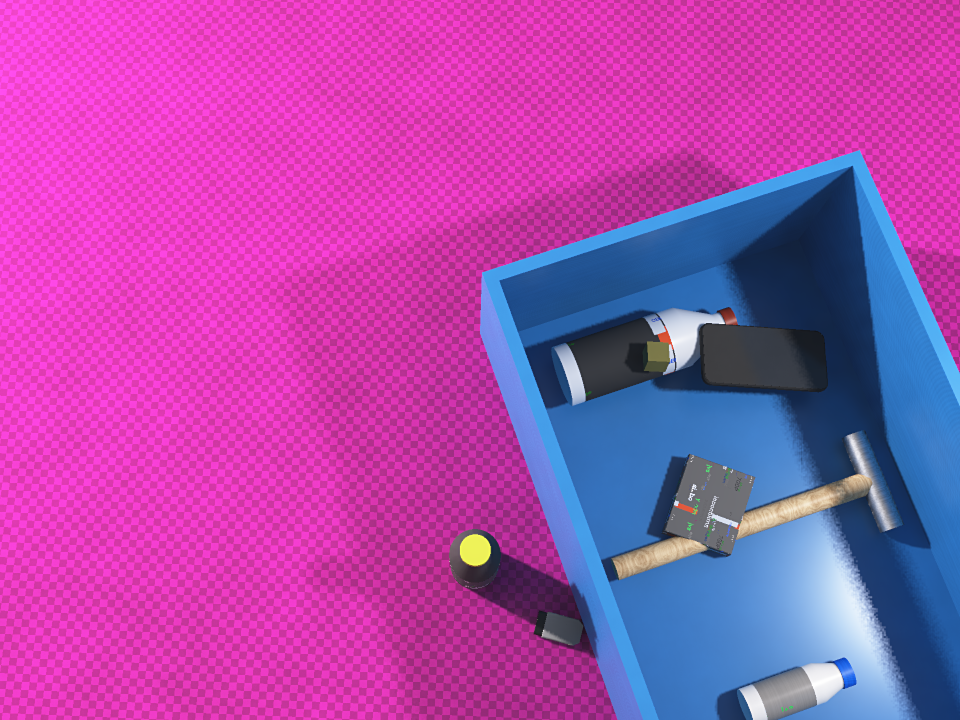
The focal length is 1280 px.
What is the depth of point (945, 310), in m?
1.467
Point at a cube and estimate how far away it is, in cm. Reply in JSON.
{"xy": [656, 356], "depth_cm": 135.1}
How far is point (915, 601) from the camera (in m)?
1.382
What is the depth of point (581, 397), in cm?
138.6
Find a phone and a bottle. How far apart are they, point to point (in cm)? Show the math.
Phone: pixel (763, 357), depth ~ 138.9 cm
Bottle: pixel (795, 690), depth ~ 131.7 cm
Difference in the image plane ~ 34.4 cm
Depth difference = 138.9 - 131.7 = 7.2 cm
Straight-line distance = sqrt(difference in the image plane**2 + depth difference**2) = sqrt(34.4**2 + 7.2**2) = 35.1 cm
